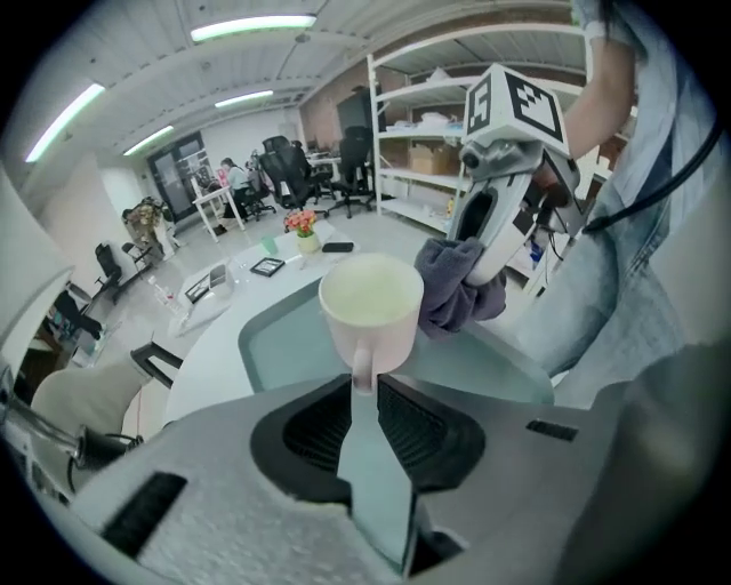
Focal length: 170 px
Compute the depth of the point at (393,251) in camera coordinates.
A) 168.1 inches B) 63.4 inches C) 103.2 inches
B) 63.4 inches
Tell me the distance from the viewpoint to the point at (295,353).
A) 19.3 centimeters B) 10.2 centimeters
A) 19.3 centimeters
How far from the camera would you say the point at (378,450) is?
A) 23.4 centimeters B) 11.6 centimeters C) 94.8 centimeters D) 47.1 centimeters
B) 11.6 centimeters
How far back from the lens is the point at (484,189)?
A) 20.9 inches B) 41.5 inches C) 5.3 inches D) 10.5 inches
C) 5.3 inches
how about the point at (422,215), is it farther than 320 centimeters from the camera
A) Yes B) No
B) No
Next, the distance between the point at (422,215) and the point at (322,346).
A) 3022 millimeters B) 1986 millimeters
B) 1986 millimeters
